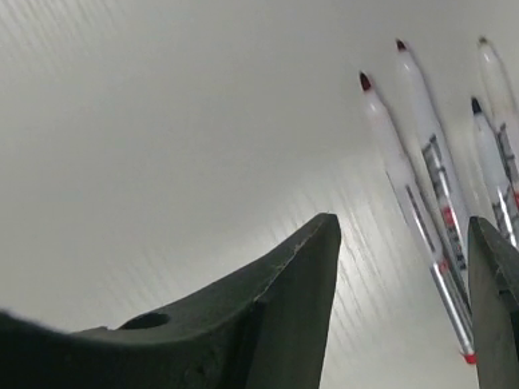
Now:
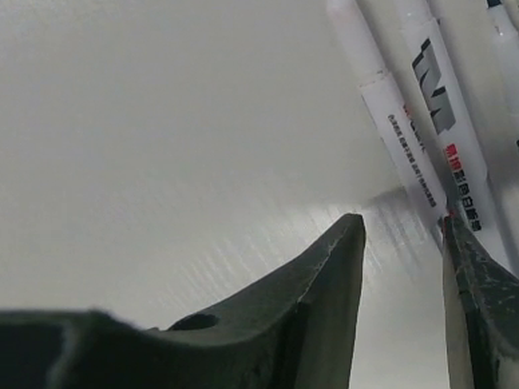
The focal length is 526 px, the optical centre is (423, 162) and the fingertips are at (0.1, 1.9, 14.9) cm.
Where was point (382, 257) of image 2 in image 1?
[388, 285]
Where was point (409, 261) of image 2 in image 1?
[411, 293]
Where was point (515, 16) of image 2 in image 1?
[491, 121]
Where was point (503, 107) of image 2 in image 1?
[482, 181]
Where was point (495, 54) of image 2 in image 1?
[478, 145]
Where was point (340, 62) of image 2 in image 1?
[372, 148]
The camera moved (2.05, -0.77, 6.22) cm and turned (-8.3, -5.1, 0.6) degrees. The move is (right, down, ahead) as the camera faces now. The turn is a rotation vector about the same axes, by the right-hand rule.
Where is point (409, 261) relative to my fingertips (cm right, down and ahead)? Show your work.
Same point in image 1: (411, 293)
Lens distortion: small
Without the rotation = (411, 293) rotated by (8.3, 5.1, -0.6) degrees = (459, 214)
Parallax in x = 459 − 409 = 50 px
Pixels from centre = 459 − 423 = 36 px
Depth = (focal length × move right − pixels from centre × move ahead) / parallax = (526 × 2.05 − 36 × 6.22) / 50 = (1078.3 − 223.92) / 50 = 854.38 / 50 = 17.1 cm
Right of the camera = (x − centre x) × depth / focal length = (409 − 423) × 17.1 / 526 = -0.5 cm
Down from the camera = (y − centre y) × depth / focal length = (261 − 162) × 17.1 / 526 = 3.2 cm
Offset = (right, down, depth) − fingertips = (-0.5, 3.2, 17.1) − (0.1, 1.9, 14.9) = (-0.6, 1.3, 2.2) cm
Would closing now pinch that exact spot? no
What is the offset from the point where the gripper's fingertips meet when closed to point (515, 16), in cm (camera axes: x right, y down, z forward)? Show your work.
Same point in image 1: (491, 121)
Lens distortion: small
Without the rotation = (491, 121) rotated by (8.3, 5.1, -0.6) degrees = (541, 41)
Parallax in x = 541 − 515 = 26 px
Pixels from centre = 541 − 423 = 118 px
Depth = (focal length × move right − pixels from centre × move ahead) / parallax = (526 × 2.05 − 118 × 6.22) / 26 = (1078.3 − 733.96) / 26 = 344.34 / 26 = 13.2 cm
Right of the camera = (x − centre x) × depth / focal length = (515 − 423) × 13.2 / 526 = 2.3 cm
Down from the camera = (y − centre y) × depth / focal length = (16 − 162) × 13.2 / 526 = -3.7 cm
Offset = (right, down, depth) − fingertips = (2.3, -3.7, 13.2) − (0.1, 1.9, 14.9) = (2.2, -5.6, -1.7) cm
Would closing now pinch that exact spot? no
